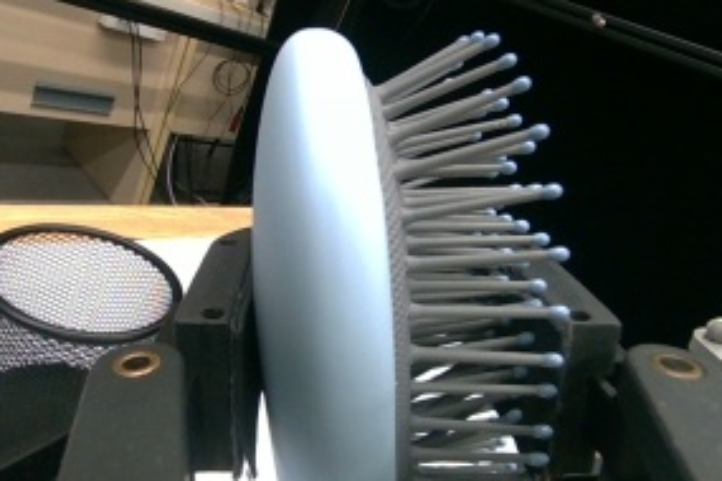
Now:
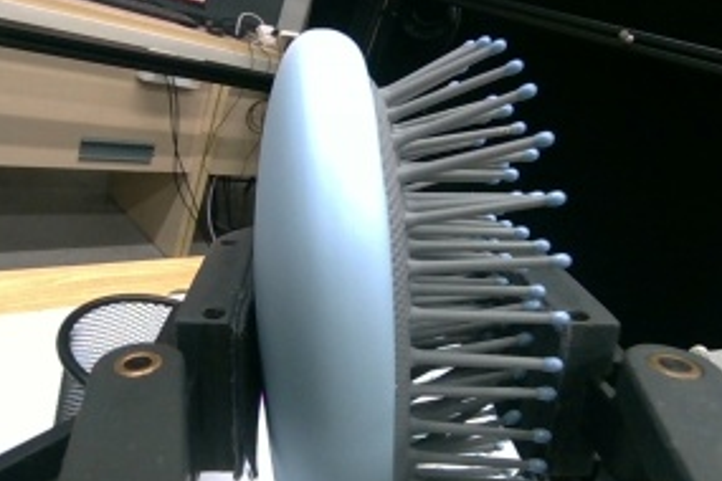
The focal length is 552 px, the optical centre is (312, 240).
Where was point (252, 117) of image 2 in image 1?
[218, 76]
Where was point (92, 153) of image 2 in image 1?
[46, 100]
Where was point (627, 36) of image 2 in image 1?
[599, 20]
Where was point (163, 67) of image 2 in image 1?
[127, 12]
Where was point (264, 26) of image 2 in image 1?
out of view
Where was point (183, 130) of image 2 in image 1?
[146, 83]
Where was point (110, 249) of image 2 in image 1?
[62, 203]
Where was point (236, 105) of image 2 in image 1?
[203, 61]
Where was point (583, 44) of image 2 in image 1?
[556, 26]
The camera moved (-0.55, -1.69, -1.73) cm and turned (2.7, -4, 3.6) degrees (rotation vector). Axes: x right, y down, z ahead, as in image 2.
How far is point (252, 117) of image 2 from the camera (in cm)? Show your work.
Match in image 1: (218, 76)
Lens distortion: small
With the camera's turn undone = (218, 76) rotated by (-2.7, 4, -3.6) degrees = (249, 110)
Disparity in y = 110 − 117 = -7 px, too small to triangulate
Estimated depth ≈ 172.3 cm
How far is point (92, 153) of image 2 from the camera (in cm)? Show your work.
Match in image 1: (46, 100)
Lens distortion: small
With the camera's turn undone = (46, 100) rotated by (-2.7, 4, -3.6) degrees = (87, 146)
Disparity in y = 146 − 153 = -7 px, too small to triangulate
Estimated depth ≈ 147.2 cm
